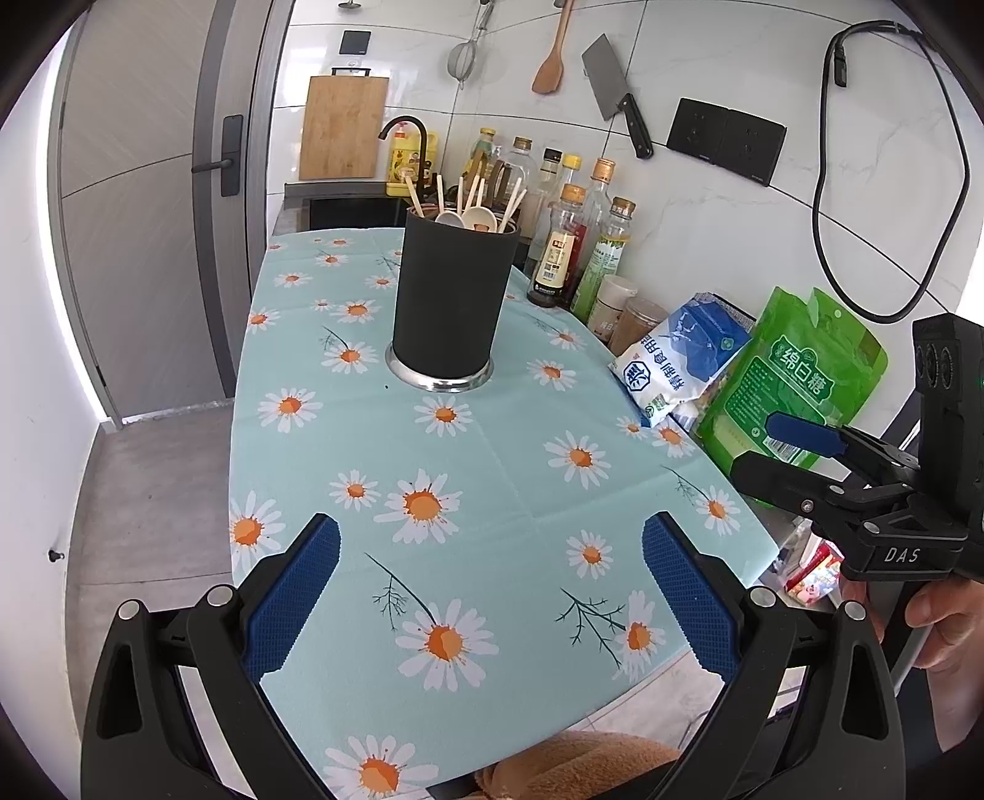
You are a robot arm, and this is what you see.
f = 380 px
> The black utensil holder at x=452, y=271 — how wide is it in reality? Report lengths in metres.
The black utensil holder at x=452, y=271: about 0.099 m.
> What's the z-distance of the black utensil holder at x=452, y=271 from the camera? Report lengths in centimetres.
The camera is 30.4 cm from the black utensil holder at x=452, y=271.
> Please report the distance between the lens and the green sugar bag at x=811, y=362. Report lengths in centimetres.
It's 28.8 cm away.
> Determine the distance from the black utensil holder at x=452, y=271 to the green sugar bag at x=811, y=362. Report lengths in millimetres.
I'd say 368 mm.
